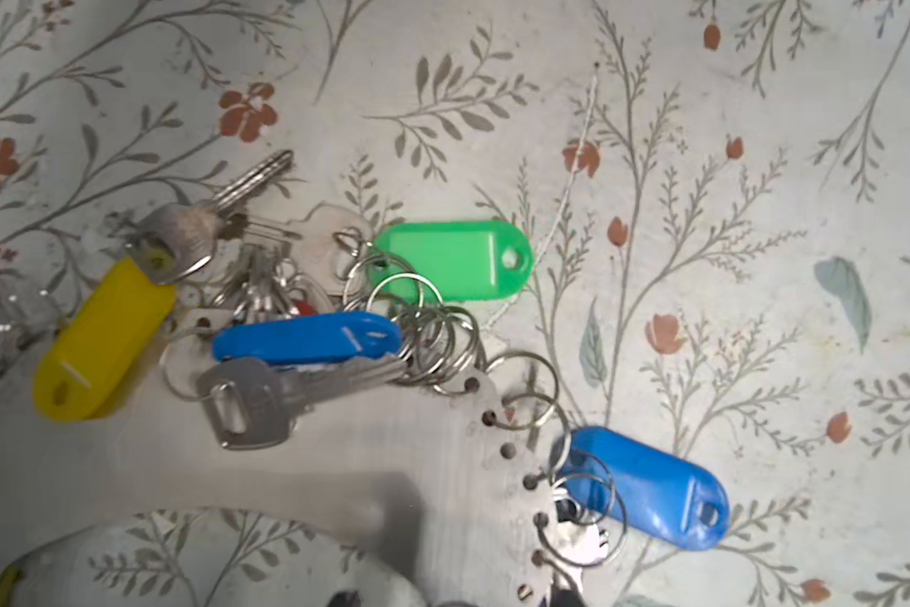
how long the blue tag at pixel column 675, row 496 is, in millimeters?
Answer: I'd guess 47 mm.
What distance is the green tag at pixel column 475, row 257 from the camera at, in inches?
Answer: Its depth is about 6.6 in.
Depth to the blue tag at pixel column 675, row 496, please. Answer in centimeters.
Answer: The blue tag at pixel column 675, row 496 sits about 15.6 cm away.
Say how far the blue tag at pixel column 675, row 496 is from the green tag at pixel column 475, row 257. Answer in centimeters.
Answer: It comes to 8.4 cm.
